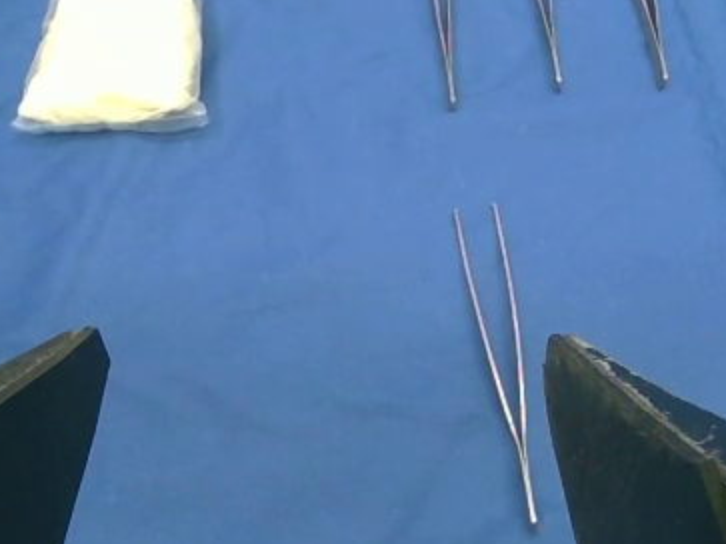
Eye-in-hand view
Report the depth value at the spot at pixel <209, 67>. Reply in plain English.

The range from the camera to the spot at pixel <209, 67> is 37.9 centimetres.

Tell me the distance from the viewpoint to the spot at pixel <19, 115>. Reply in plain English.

The photo places the spot at pixel <19, 115> at a depth of 36.1 centimetres.

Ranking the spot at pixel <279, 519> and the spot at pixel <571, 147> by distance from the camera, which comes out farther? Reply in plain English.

Between the spot at pixel <279, 519> and the spot at pixel <571, 147>, the one lying at greater depth is the spot at pixel <571, 147>.

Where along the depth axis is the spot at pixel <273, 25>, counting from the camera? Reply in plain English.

The camera is separated from the spot at pixel <273, 25> by 38.7 centimetres.

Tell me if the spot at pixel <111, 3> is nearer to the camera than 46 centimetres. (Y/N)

Y

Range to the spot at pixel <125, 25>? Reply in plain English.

Seen from the camera, the spot at pixel <125, 25> lies at a depth of 36.1 centimetres.

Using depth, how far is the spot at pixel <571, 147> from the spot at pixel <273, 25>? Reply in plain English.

The spot at pixel <571, 147> and the spot at pixel <273, 25> sit about 16.0 centimetres from each other.

